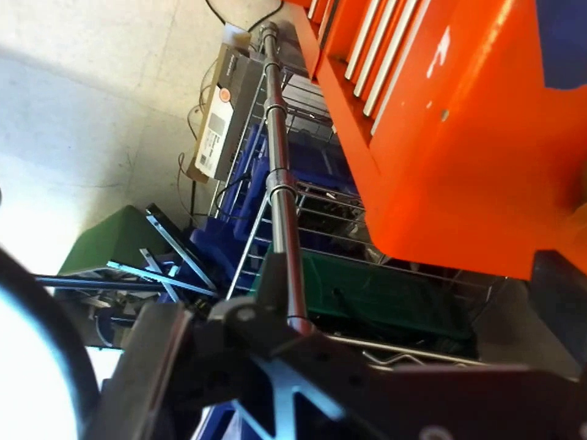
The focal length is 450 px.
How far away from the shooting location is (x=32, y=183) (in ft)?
4.62

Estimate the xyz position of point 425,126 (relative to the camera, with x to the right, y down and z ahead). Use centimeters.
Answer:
(7.5, -5.3, 24.7)

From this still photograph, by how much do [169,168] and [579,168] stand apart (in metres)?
1.28

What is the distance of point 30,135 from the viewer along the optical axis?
4.319 ft

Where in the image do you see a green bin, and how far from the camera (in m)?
(386, 299), 0.534 m

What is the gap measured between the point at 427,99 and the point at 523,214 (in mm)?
93

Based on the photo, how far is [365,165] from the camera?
0.34m

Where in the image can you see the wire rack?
(277,131)

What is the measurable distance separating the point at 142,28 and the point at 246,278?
0.84m

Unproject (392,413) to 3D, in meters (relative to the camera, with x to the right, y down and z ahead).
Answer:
(0.016, 0.032, 0.072)

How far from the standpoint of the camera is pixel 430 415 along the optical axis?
0.236 feet

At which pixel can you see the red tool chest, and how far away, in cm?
(477, 195), 25.6 cm

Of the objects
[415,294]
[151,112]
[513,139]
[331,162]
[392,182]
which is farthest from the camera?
[151,112]

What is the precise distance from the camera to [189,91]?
4.135 ft

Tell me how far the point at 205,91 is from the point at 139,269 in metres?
0.76

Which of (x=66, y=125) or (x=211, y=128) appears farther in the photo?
(x=66, y=125)

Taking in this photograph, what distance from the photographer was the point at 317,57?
553mm

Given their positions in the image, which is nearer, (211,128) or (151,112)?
(211,128)

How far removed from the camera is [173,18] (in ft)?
3.77

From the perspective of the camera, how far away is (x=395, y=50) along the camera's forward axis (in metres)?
0.34

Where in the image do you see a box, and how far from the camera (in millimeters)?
(239, 91), 1047 millimeters
